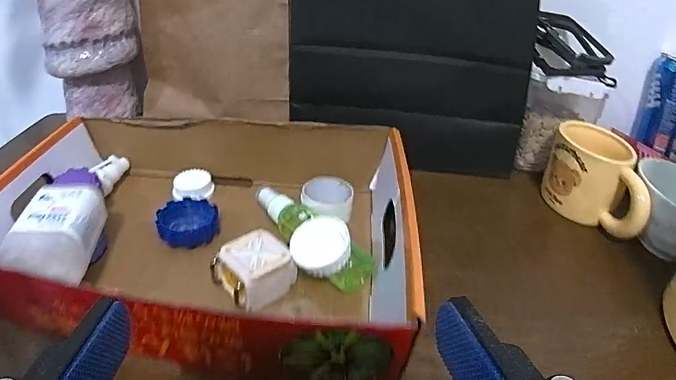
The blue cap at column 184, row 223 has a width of 0.052 m.
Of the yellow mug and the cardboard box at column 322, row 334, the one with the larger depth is the yellow mug.
